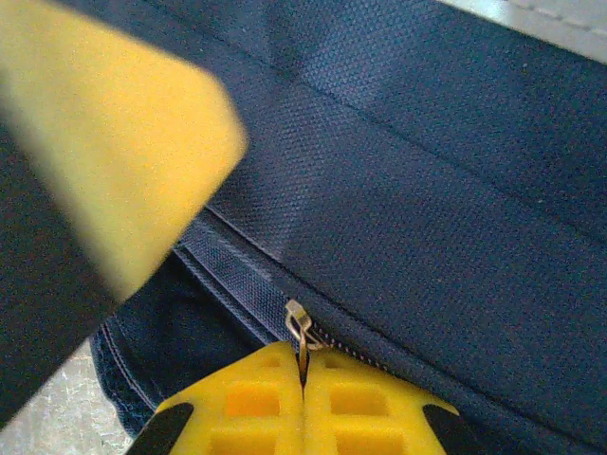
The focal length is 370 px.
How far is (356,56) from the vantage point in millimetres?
70

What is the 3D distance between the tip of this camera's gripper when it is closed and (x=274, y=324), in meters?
0.014

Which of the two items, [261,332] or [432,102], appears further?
[261,332]

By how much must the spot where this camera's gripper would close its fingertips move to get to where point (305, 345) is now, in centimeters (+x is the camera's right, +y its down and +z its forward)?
(-0.1, -0.8, -1.1)

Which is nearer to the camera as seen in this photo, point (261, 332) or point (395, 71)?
point (395, 71)

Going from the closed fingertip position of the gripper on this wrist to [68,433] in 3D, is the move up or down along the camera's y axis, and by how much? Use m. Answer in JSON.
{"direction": "down", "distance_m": 0.098}

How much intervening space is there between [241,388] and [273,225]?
3.4 centimetres

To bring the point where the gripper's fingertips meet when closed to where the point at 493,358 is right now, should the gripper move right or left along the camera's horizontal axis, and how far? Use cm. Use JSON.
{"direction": "right", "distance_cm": 3.4}

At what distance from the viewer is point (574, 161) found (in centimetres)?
6.1

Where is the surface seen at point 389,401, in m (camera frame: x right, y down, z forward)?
(0.015, 0.032, 0.066)

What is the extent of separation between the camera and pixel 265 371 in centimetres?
7.5

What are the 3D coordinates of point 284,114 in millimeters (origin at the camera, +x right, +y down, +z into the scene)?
(-5, -23, 78)

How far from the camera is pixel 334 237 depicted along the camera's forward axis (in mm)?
77

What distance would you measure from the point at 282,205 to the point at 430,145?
32 millimetres

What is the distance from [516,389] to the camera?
0.218 feet

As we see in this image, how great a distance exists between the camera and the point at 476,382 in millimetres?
69

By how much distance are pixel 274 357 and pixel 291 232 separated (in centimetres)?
2.8

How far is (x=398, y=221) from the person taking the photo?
0.072 metres

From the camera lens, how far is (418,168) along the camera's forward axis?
0.232ft

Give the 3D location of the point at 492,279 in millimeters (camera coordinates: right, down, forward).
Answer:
(34, 10, 67)

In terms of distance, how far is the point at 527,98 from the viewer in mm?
62
